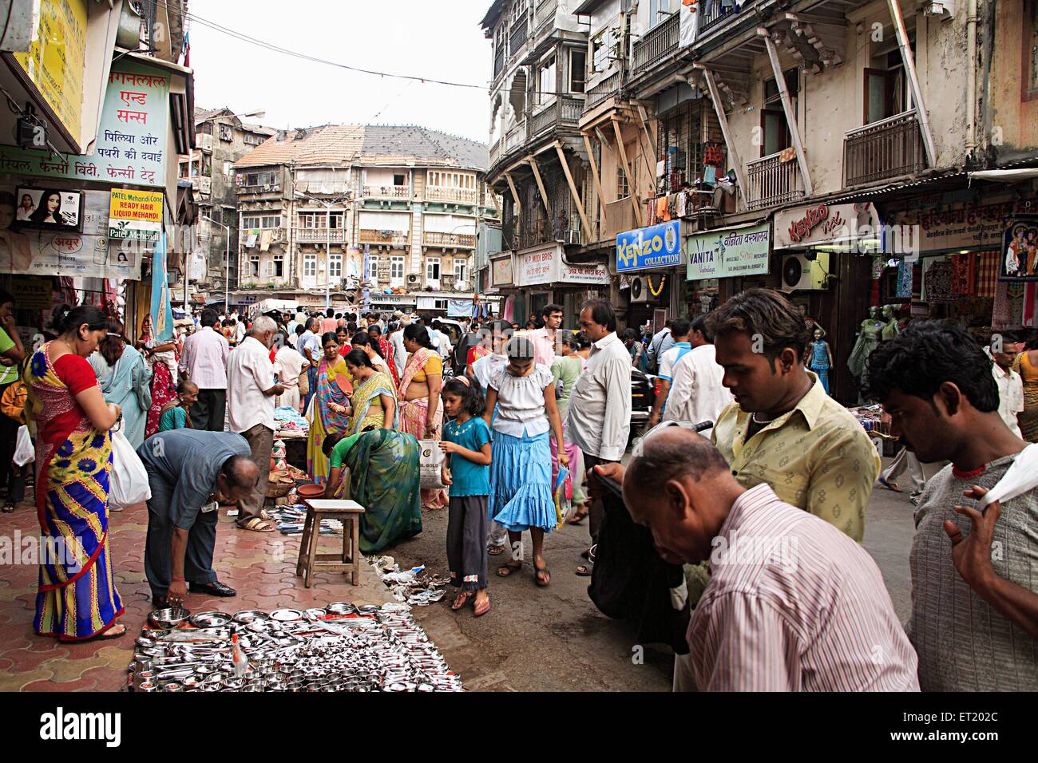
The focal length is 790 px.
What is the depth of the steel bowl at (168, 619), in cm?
481.6
